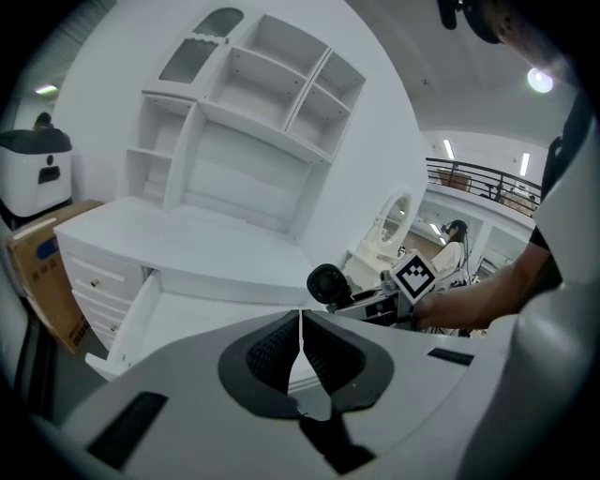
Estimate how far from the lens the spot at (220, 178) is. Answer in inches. The depth is 28.0 inches.
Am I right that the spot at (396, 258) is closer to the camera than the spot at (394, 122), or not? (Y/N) N.
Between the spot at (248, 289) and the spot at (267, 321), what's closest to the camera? It looks like the spot at (267, 321) is nearer.
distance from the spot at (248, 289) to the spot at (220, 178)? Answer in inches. I'd say 25.6 inches.
